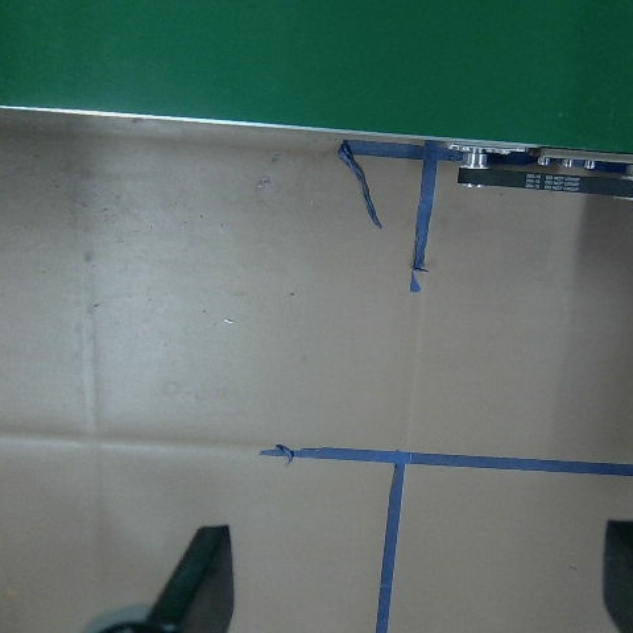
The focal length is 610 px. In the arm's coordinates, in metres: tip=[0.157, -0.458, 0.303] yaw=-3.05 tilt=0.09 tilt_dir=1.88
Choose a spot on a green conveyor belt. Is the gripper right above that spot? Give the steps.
Green conveyor belt: at (314, 52)
Spot straight below the gripper: (378, 313)
Error right in the image: about -0.036 m
Error up in the image: about 0.170 m
Image right, in the arm's axes = (cos(yaw), sin(yaw)) = (cos(-3.05), sin(-3.05)) = (-0.996, -0.091)
Image up, in the arm's axes = (-sin(yaw), cos(yaw)) = (0.091, -0.996)
Move = error right * image right + error up * image up = -0.036 * (-0.996, -0.091) + 0.170 * (0.091, -0.996) = (0.051, -0.166) m
Target = tip + move = (0.157, -0.458) + (0.051, -0.166) = (0.208, -0.624) m
Length of the move = sqrt(0.051^2 + (-0.166)^2) = 0.174 m
Lined up (within 0.02 m)? 0.174 >= 0.02, so no
